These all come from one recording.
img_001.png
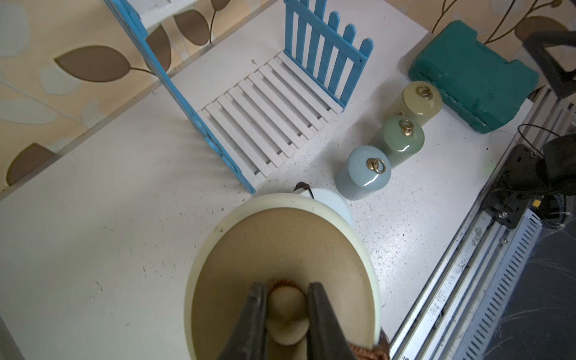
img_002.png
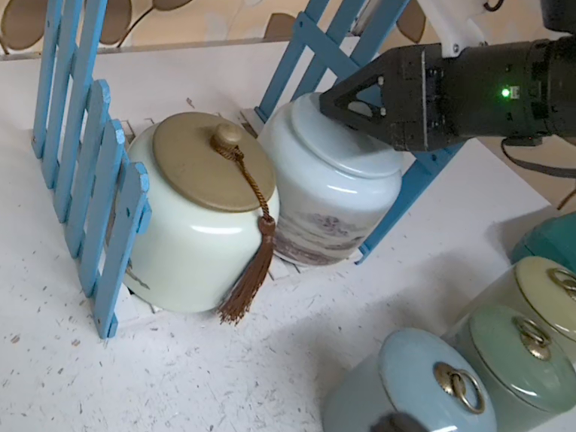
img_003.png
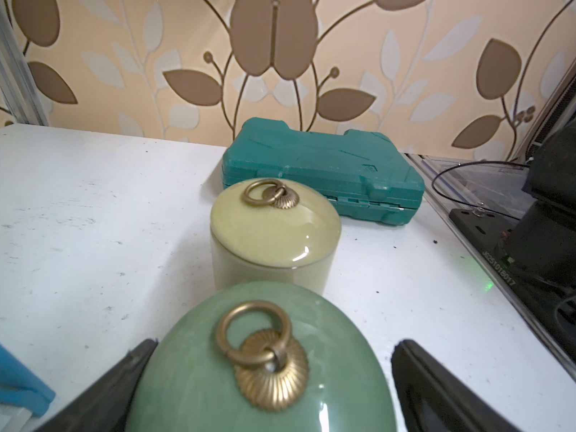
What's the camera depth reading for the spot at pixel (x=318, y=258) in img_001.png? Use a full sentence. The spot at pixel (x=318, y=258) in img_001.png has a depth from the camera of 10.5 centimeters.
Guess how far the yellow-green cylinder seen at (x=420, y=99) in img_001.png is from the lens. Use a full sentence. The distance from the camera to the yellow-green cylinder seen at (x=420, y=99) in img_001.png is 39.4 centimeters.
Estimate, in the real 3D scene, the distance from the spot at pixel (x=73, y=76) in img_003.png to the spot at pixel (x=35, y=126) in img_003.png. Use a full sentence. The distance separating the spot at pixel (x=73, y=76) in img_003.png and the spot at pixel (x=35, y=126) in img_003.png is roughly 11.3 centimeters.
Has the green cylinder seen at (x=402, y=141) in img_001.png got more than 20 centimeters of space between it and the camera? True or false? true
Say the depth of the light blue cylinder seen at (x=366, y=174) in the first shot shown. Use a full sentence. The light blue cylinder seen at (x=366, y=174) in the first shot shown is at a depth of 34.5 centimeters.
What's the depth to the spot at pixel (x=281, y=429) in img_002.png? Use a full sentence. The spot at pixel (x=281, y=429) in img_002.png appears at a camera distance of 41.3 centimeters.
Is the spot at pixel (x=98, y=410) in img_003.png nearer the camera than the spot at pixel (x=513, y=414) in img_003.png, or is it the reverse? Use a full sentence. Of the spot at pixel (x=98, y=410) in img_003.png and the spot at pixel (x=513, y=414) in img_003.png, the one in front from the camera's view is the spot at pixel (x=98, y=410) in img_003.png.
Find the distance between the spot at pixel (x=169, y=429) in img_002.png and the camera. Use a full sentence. The picture puts the spot at pixel (x=169, y=429) in img_002.png at a depth of 36.6 centimeters.
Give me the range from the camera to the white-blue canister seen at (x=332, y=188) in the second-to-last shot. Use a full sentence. Relative to the camera, the white-blue canister seen at (x=332, y=188) in the second-to-last shot sits at a depth of 42.9 centimeters.
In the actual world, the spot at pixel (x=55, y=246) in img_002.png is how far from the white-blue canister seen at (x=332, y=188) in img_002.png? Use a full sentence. From the spot at pixel (x=55, y=246) in img_002.png to the white-blue canister seen at (x=332, y=188) in img_002.png it is 23.3 centimeters.
